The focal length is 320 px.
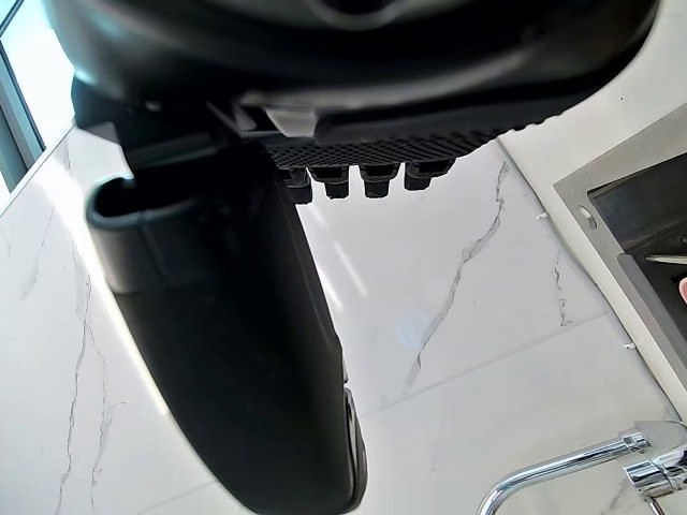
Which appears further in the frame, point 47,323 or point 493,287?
point 47,323

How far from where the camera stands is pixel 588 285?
421mm

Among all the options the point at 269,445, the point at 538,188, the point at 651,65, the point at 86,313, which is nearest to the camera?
the point at 269,445

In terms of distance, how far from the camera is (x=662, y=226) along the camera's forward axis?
0.255 meters

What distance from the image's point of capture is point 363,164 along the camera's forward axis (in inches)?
3.87

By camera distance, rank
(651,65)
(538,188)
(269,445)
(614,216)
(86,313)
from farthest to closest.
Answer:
(86,313)
(538,188)
(614,216)
(651,65)
(269,445)

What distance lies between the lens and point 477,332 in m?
0.468

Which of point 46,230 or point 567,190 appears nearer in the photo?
point 567,190

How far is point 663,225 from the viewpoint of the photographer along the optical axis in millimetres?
255

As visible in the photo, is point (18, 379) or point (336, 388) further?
point (18, 379)

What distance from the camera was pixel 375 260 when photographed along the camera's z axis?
20.13 inches

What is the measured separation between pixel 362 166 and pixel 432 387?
1.492 ft

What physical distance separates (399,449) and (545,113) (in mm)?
556

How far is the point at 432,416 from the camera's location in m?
0.495

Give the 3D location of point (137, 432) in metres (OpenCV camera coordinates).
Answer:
(-0.404, 0.325, 0.619)

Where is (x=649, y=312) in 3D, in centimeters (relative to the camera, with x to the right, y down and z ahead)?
(25.9, 4.4, 28.0)

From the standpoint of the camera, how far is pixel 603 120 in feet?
0.692

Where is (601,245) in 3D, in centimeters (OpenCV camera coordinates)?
(23.6, -1.6, 30.6)

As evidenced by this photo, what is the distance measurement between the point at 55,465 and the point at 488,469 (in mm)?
898

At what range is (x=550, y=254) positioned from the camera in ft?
1.426

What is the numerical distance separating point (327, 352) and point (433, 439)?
0.511m

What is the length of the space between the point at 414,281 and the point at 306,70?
461 mm
